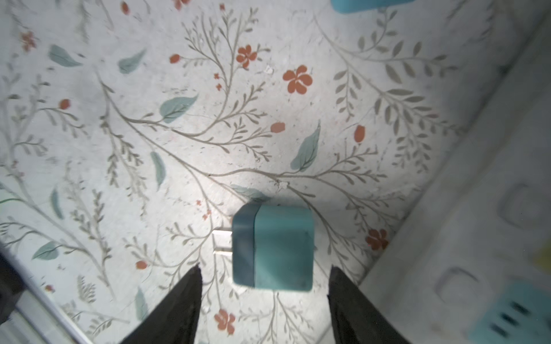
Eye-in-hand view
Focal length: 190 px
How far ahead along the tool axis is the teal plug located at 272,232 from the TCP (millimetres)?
17 millimetres
